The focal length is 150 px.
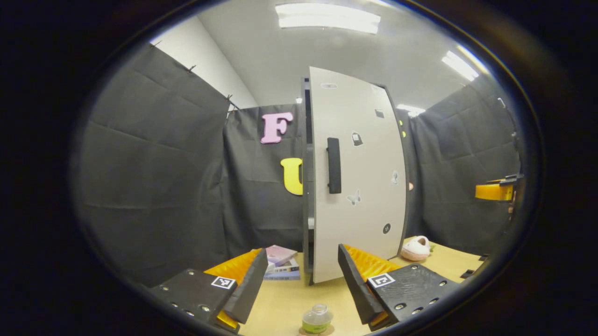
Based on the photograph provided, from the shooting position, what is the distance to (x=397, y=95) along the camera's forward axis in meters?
2.20

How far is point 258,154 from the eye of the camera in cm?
113.7

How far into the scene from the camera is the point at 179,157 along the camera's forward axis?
67.5cm

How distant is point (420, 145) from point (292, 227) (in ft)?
4.54

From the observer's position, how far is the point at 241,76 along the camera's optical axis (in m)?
2.03

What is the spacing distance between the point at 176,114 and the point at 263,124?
0.76m

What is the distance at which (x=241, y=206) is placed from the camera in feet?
3.32

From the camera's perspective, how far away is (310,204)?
0.46 metres

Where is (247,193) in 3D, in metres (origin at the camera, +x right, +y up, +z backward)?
(-0.365, -0.192, -1.036)

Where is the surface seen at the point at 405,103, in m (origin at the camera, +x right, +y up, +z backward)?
(2.405, 1.684, -2.360)

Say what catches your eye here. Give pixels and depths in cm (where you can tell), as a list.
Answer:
- cabinet door (357, 177)
- pink slipper (415, 248)
- dark cabinet (306, 186): 44.9 cm
- coaster (302, 332)
- black handle (333, 165)
- wooden table (289, 303)

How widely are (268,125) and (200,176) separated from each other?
73.3 centimetres

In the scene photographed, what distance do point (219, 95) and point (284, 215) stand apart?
1286mm

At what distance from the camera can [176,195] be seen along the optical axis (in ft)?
2.06

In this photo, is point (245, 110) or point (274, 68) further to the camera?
point (274, 68)

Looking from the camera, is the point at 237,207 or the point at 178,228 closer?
the point at 178,228

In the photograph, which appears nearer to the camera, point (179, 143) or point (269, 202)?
point (179, 143)

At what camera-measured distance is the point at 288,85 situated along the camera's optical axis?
243.2cm
